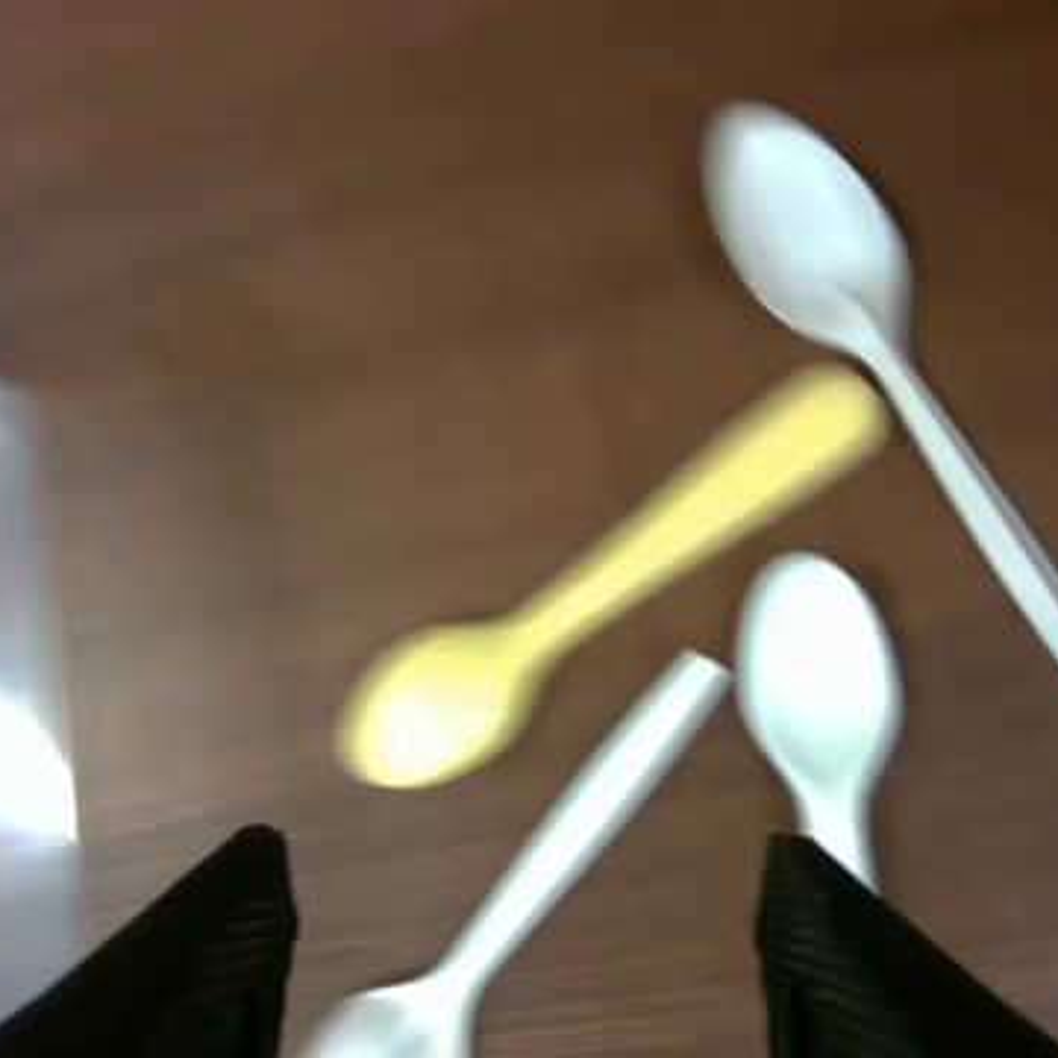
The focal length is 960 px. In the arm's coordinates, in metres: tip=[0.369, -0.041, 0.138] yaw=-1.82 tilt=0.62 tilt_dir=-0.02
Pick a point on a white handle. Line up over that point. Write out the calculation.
White handle: pixel (639, 750)
Spot straight below the gripper: (619, 766)
Gap right in the image ~ 0.004 m
Gap up in the image ~ 0.004 m
Image right, in the arm's axes = (cos(yaw), sin(yaw)) = (cos(-1.82), sin(-1.82)) = (-0.247, -0.969)
Image up, in the arm's axes = (-sin(yaw), cos(yaw)) = (0.969, -0.247)
Move = gap right * image right + gap up * image up = 0.004 * (-0.247, -0.969) + 0.004 * (0.969, -0.247) = (0.003, -0.005) m
New position = tip + move = (0.369, -0.041) + (0.003, -0.005) = (0.372, -0.046) m
Distance to move = sqrt(0.003**2 + (-0.005)**2) = 0.006 m
Lined up before the move (within 0.02 m)? 0.006 < 0.02, so yes
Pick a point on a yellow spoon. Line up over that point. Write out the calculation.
Yellow spoon: pixel (445, 695)
Spot straight below the gripper: (619, 766)
Gap right in the image ~ -0.043 m
Gap up in the image ~ 0.017 m
Image right, in the arm's axes = (cos(yaw), sin(yaw)) = (cos(-1.82), sin(-1.82)) = (-0.247, -0.969)
Image up, in the arm's axes = (-sin(yaw), cos(yaw)) = (0.969, -0.247)
Move = gap right * image right + gap up * image up = -0.043 * (-0.247, -0.969) + 0.017 * (0.969, -0.247) = (0.027, 0.037) m
New position = tip + move = (0.369, -0.041) + (0.027, 0.037) = (0.396, -0.004) m
Distance to move = sqrt(0.027**2 + 0.037**2) = 0.046 m
Lined up before the move (within 0.02 m)? 0.046 >= 0.02, so no
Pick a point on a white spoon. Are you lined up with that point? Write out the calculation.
White spoon: pixel (803, 221)
Spot straight below the gripper: (619, 766)
Gap right in the image ~ 0.049 m
Gap up in the image ~ 0.133 m
Image right, in the arm's axes = (cos(yaw), sin(yaw)) = (cos(-1.82), sin(-1.82)) = (-0.247, -0.969)
Image up, in the arm's axes = (-sin(yaw), cos(yaw)) = (0.969, -0.247)
Move = gap right * image right + gap up * image up = 0.049 * (-0.247, -0.969) + 0.133 * (0.969, -0.247) = (0.117, -0.080) m
New position = tip + move = (0.369, -0.041) + (0.117, -0.080) = (0.486, -0.121) m
Distance to move = sqrt(0.117**2 + (-0.080)**2) = 0.142 m
Lined up (within 0.02 m)? 0.142 >= 0.02, so no
